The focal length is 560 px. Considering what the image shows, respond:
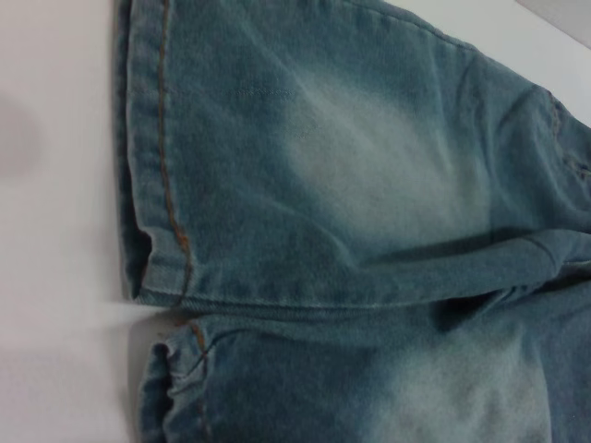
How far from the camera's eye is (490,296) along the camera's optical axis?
305mm

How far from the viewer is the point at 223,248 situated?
0.722 feet

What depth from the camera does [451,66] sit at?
39.9 cm

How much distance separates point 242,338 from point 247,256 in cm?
3.3

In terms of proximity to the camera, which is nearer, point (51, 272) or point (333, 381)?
point (51, 272)

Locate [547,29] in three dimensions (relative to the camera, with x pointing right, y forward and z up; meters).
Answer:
(0.252, 0.555, 0.190)

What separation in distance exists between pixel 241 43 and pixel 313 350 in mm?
149

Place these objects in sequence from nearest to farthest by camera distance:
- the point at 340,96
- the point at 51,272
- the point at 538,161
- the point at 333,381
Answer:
the point at 51,272, the point at 333,381, the point at 340,96, the point at 538,161

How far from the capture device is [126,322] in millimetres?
200

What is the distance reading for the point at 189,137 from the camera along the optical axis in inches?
9.23

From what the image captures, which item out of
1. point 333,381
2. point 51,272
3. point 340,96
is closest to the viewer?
point 51,272

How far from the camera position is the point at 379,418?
26.0cm

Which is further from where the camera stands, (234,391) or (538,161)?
(538,161)

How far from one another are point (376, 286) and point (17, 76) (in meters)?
0.164

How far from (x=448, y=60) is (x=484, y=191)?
9.6 cm

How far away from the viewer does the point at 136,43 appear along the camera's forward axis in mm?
234

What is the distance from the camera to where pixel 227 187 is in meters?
0.235

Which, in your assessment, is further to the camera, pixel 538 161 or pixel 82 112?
pixel 538 161

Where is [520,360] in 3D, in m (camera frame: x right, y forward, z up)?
(0.139, 0.341, -0.082)

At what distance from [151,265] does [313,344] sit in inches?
3.37

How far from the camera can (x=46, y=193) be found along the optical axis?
0.195 metres

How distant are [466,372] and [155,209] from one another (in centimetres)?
19.4

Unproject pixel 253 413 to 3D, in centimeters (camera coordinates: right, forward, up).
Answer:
(-1.4, 21.7, -7.3)
